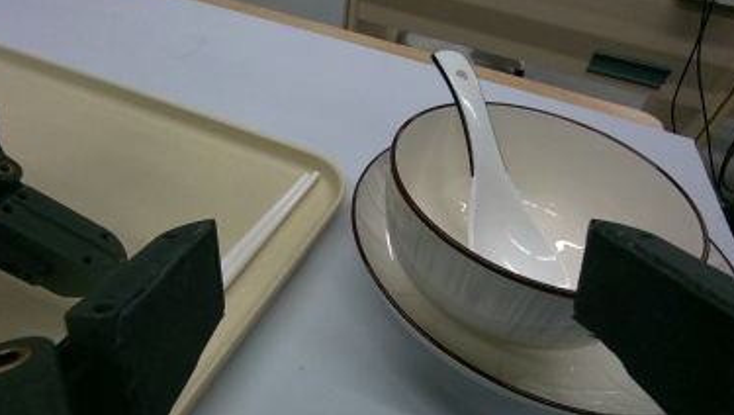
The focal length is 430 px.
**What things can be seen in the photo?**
There is a bowl with a spoon in it on a plate, a tray with white chopsticks, and dark gripper parts.

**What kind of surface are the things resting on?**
A white tabletop

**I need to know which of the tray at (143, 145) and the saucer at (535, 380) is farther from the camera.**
Checking the tray at (143, 145) against the saucer at (535, 380), the farther from the camera turns out to be the tray.

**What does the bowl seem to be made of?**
Glazed ceramic

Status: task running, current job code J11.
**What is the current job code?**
The current job code is J11.

